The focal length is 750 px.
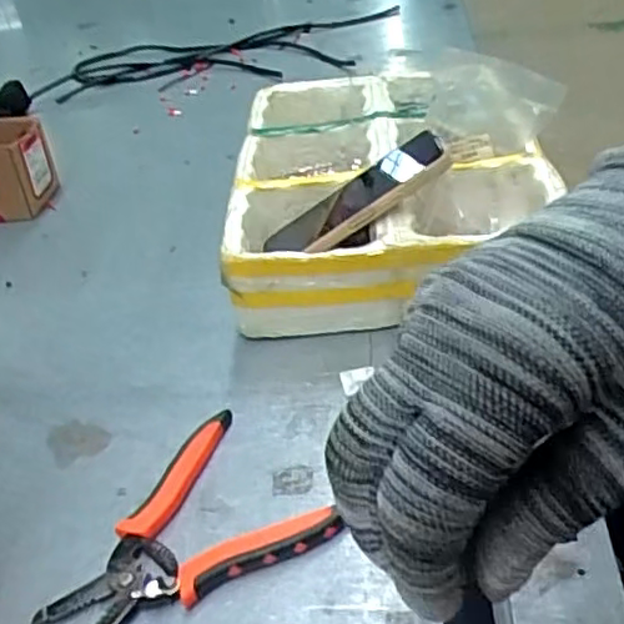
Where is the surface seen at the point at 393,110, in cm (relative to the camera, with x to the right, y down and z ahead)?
(7.9, -19.5, 71.8)

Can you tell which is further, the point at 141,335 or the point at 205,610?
the point at 141,335

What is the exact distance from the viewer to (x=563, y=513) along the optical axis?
0.624 ft

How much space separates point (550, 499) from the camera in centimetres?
19.1

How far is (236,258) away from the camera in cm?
52.4

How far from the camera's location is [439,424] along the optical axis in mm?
175

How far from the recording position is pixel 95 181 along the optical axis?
33.48 inches

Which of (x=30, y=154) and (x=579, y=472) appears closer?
(x=579, y=472)

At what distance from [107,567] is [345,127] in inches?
17.14

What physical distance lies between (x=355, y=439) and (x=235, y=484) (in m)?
0.279

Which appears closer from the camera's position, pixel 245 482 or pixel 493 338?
pixel 493 338

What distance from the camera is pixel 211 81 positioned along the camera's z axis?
1063 mm

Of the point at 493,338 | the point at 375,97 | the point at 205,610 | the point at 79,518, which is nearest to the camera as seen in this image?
the point at 493,338

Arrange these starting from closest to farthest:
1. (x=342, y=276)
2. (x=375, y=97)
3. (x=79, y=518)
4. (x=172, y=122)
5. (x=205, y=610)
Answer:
(x=205, y=610)
(x=79, y=518)
(x=342, y=276)
(x=375, y=97)
(x=172, y=122)

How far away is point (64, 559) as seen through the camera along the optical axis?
17.01 inches

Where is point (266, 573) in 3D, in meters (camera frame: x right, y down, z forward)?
(-0.024, 0.138, 0.404)

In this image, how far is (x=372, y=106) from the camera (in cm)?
73.2

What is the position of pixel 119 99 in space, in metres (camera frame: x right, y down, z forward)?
(-0.270, -0.298, 1.052)

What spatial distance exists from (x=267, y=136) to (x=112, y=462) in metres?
0.346

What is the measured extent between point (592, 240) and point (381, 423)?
0.236 ft

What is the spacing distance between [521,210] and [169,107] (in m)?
0.555

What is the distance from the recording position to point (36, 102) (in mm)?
1053

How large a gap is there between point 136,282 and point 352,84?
306 mm
